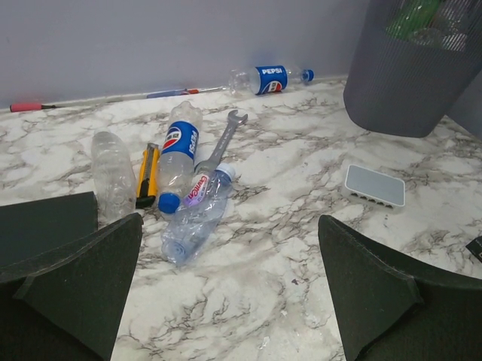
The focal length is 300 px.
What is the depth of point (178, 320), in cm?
35.2
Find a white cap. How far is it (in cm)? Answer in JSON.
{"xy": [227, 168], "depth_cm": 47.8}
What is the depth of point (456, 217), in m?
0.512
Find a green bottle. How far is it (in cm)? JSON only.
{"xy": [416, 15], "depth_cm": 49.1}
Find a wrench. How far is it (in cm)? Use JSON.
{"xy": [206, 165], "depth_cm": 52.9}
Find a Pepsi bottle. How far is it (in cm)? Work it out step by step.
Position in the image: (260, 80)
Edge pixels: (269, 66), (273, 92)
Apparent span = sqrt((273 - 269)^2 + (92 - 66)^2) = 26 px
Actual span ≈ 6.1 cm
Distance = focal length * actual span / apparent span = 300 * 6.1 / 26 = 70.4 cm
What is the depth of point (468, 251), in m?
0.465
